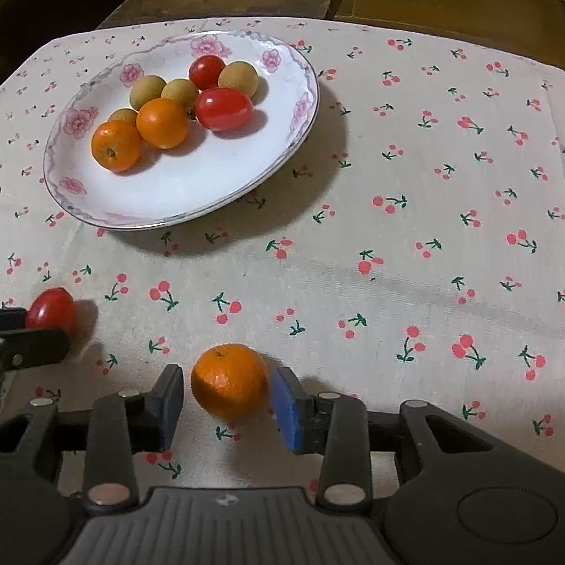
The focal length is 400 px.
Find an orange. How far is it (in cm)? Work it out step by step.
Position in the image: (229, 376)
Edges: (194, 396), (265, 365)
Size in pixels = sqrt((265 - 194)^2 + (396 - 365)^2) = 77 px
Real size ≈ 2.8 cm
Depth = focal length * real size / size in pixels = 400 * 2.8 / 77 = 14.5 cm
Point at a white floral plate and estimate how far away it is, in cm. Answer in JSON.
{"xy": [173, 186], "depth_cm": 24.1}
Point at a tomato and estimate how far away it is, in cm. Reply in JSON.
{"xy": [221, 109], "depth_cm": 23.0}
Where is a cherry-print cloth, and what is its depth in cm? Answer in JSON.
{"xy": [433, 250], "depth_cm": 19.0}
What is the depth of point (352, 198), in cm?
21.5
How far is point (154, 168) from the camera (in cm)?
25.1
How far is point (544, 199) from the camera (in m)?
0.180
